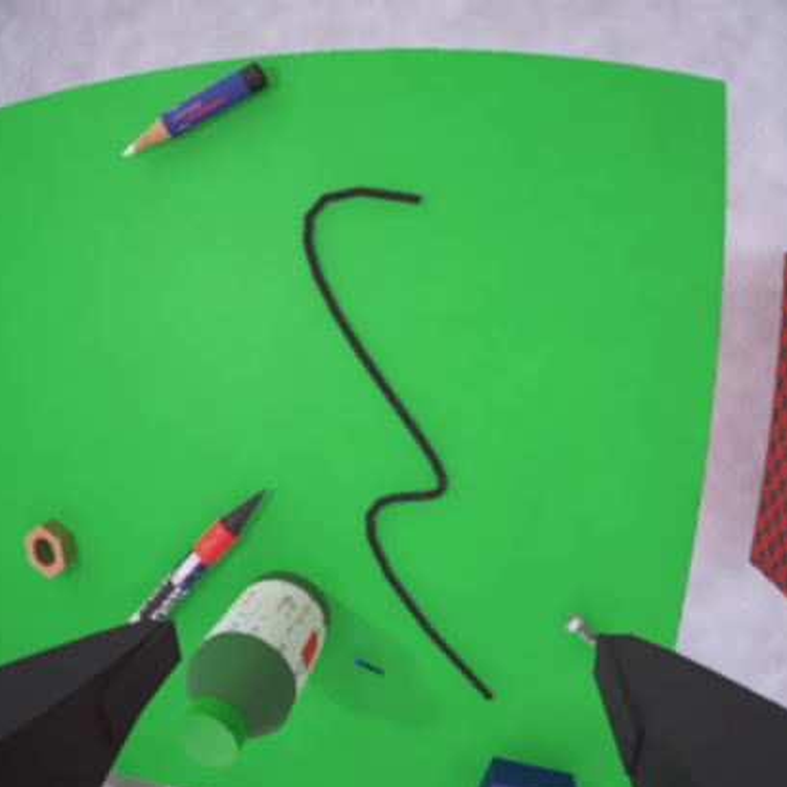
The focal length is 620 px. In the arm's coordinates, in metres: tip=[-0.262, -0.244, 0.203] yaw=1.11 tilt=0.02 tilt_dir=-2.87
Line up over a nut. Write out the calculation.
Nut: at (44, 552)
Where the gripper would land: (444, 435)
Offset right in the picture ≈ -0.274 m
Offset up in the picture ≈ -0.079 m
Picture right, in the arm's axes = (cos(yaw), sin(yaw)) = (cos(1.11), sin(1.11)) = (0.445, 0.896)
Picture up, in the arm's axes = (-sin(yaw), cos(yaw)) = (-0.896, 0.445)
Move = offset right × picture right + offset up × picture up = -0.274 × (0.445, 0.896) + (-0.079) × (-0.896, 0.445) = (-0.051, -0.281) m
New position = tip + move = (-0.262, -0.244) + (-0.051, -0.281) = (-0.313, -0.525) m
Length of the move = √((-0.051)² + (-0.281)²) = 0.286 m
Lined up to begin with (within 0.02 m)? 0.286 ≥ 0.02, so no
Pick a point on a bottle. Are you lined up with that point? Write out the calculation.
Bottle: at (251, 667)
Where the gripper would land: (444, 435)
Offset right in the picture ≈ -0.084 m
Offset up in the picture ≈ -0.090 m
Picture right, in the arm's axes = (cos(yaw), sin(yaw)) = (cos(1.11), sin(1.11)) = (0.445, 0.896)
Picture up, in the arm's axes = (-sin(yaw), cos(yaw)) = (-0.896, 0.445)
Move = offset right × picture right + offset up × picture up = -0.084 × (0.445, 0.896) + (-0.090) × (-0.896, 0.445) = (0.043, -0.115) m
New position = tip + move = (-0.262, -0.244) + (0.043, -0.115) = (-0.219, -0.359) m
Length of the move = √(0.043² + (-0.115)²) = 0.123 m
Lined up (within 0.02 m)? 0.123 ≥ 0.02, so no
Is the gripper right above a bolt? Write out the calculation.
Bolt: at (579, 627)
Where the gripper would land: (444, 435)
Offset right in the picture ≈ 0.078 m
Offset up in the picture ≈ -0.111 m
Picture right, in the arm's axes = (cos(yaw), sin(yaw)) = (cos(1.11), sin(1.11)) = (0.445, 0.896)
Picture up, in the arm's axes = (-sin(yaw), cos(yaw)) = (-0.896, 0.445)
Move = offset right × picture right + offset up × picture up = 0.078 × (0.445, 0.896) + (-0.111) × (-0.896, 0.445) = (0.134, 0.020) m
New position = tip + move = (-0.262, -0.244) + (0.134, 0.020) = (-0.128, -0.224) m
Length of the move = √(0.134² + 0.020²) = 0.135 m
Lined up (within 0.02 m)? 0.135 ≥ 0.02, so no
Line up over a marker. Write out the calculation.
Marker: at (198, 562)
Where the gripper would land: (444, 435)
Offset right in the picture ≈ -0.145 m
Offset up in the picture ≈ -0.073 m
Picture right, in the arm's axes = (cos(yaw), sin(yaw)) = (cos(1.11), sin(1.11)) = (0.445, 0.896)
Picture up, in the arm's axes = (-sin(yaw), cos(yaw)) = (-0.896, 0.445)
Move = offset right × picture right + offset up × picture up = -0.145 × (0.445, 0.896) + (-0.073) × (-0.896, 0.445) = (0.001, -0.162) m
New position = tip + move = (-0.262, -0.244) + (0.001, -0.162) = (-0.261, -0.406) m
Length of the move = √(0.001² + (-0.162)²) = 0.162 m
Lined up to begin with (within 0.02 m)? 0.162 ≥ 0.02, so no
